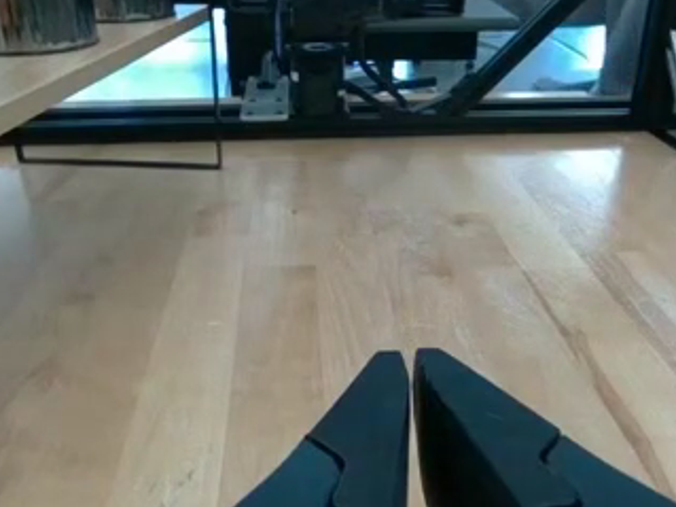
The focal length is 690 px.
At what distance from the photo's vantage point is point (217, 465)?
30.4cm

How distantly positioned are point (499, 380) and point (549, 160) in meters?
0.360

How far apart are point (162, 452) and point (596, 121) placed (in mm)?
614

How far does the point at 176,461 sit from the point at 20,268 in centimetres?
23.4

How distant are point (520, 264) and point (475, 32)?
9.32 inches

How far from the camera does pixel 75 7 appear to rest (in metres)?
0.398

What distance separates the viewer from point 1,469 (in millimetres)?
302

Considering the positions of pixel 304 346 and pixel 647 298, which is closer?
pixel 304 346

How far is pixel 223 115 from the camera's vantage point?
29.37 inches

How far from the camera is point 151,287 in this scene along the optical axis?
448 millimetres

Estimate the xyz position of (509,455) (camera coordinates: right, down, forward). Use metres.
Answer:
(0.017, 0.021, 0.070)

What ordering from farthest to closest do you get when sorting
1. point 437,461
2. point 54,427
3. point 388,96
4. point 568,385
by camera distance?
point 388,96 > point 568,385 > point 54,427 > point 437,461

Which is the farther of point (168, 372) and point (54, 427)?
point (168, 372)

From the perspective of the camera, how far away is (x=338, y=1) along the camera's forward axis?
487 mm

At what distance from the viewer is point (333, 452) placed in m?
0.071

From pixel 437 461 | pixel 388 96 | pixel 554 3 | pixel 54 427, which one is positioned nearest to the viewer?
pixel 437 461

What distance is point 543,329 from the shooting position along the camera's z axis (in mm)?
400

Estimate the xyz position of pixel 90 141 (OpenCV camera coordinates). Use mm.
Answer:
(-261, -118, 721)

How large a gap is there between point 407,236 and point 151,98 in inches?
16.02

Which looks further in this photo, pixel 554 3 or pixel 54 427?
pixel 554 3

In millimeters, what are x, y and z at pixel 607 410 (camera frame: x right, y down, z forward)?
(133, 77, 338)

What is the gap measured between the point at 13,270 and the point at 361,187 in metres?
0.284

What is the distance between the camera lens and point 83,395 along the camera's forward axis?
13.74 inches
